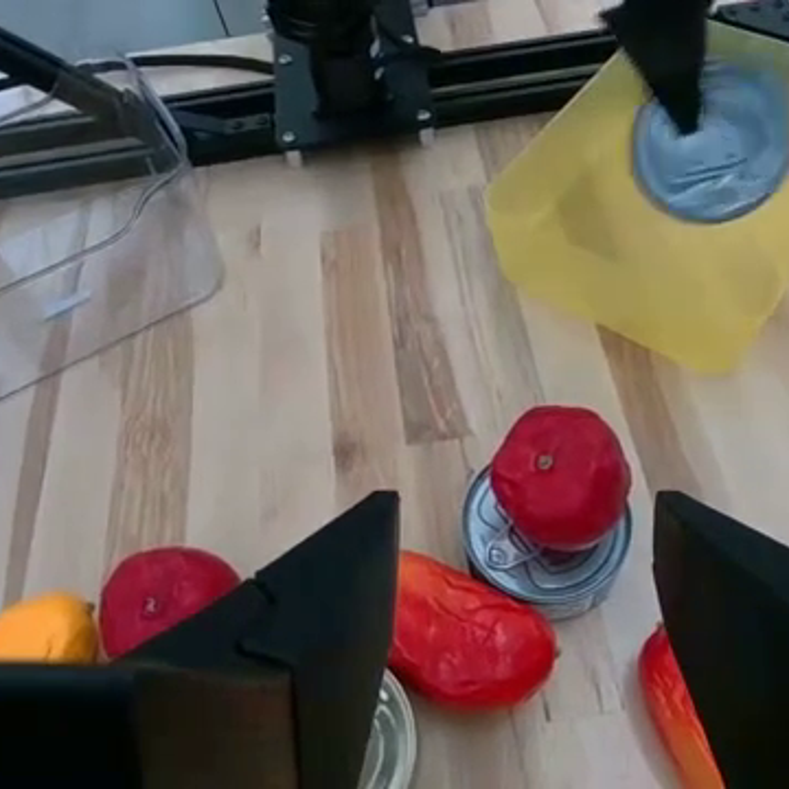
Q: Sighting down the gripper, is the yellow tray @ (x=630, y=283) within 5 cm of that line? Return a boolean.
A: False
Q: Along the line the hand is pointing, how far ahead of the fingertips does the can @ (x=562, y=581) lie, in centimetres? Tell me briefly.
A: Approximately 20 cm.
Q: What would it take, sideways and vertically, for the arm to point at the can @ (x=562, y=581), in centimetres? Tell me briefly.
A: Approximately 4 cm right and 15 cm down.
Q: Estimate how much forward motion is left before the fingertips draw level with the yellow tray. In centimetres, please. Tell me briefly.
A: 31 cm.
